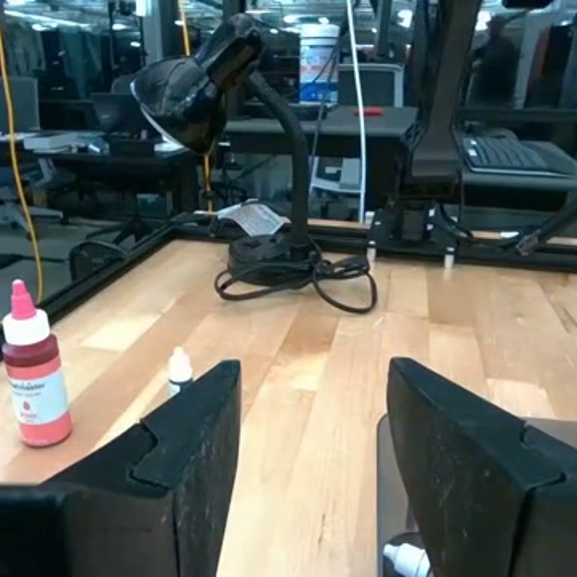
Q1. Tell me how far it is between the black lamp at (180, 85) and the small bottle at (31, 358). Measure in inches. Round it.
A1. 16 inches

